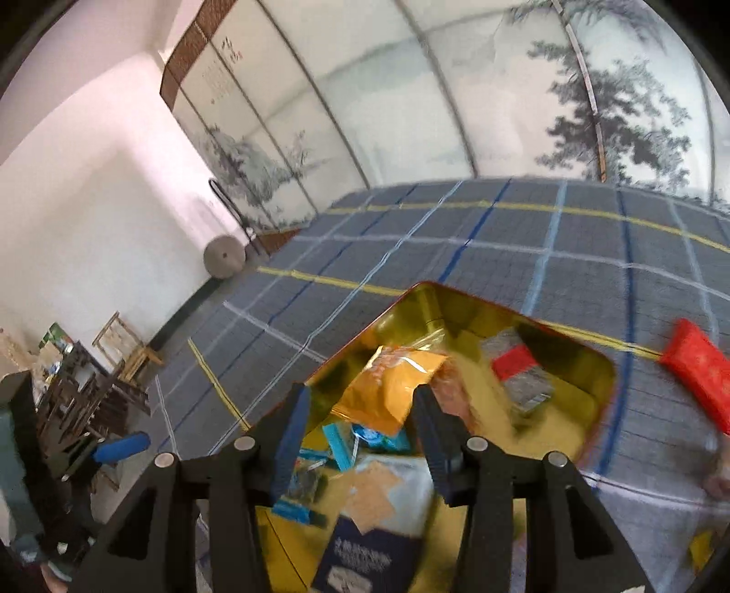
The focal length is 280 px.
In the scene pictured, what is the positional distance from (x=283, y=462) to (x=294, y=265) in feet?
1.55

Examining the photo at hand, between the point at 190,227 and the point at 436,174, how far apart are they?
106.97 inches

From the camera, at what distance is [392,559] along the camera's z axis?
0.377 ft

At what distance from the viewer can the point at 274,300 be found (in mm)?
447

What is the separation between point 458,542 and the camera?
12.5 centimetres

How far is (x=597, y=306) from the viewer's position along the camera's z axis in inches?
7.33

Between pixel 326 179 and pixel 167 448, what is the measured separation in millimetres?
1394

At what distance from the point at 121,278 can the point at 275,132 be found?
2369 mm

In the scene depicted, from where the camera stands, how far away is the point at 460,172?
3.062ft

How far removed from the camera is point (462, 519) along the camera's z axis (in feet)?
0.44

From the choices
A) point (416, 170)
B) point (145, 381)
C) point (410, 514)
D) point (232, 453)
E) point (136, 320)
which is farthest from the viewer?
point (136, 320)

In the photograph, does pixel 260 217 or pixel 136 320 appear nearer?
pixel 260 217

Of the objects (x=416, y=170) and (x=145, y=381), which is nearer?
(x=416, y=170)

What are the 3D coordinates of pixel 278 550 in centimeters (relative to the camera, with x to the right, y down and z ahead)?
(-6.3, 18.3, 15.8)

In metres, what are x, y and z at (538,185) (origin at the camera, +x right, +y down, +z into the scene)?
(0.301, -0.221, 0.366)

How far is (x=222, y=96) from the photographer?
114.9cm

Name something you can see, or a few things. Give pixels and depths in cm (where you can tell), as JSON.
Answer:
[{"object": "red packet", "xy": [703, 374]}, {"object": "gold tin", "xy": [588, 360], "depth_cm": 12.9}]

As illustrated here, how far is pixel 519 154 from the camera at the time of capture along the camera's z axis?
0.72 m
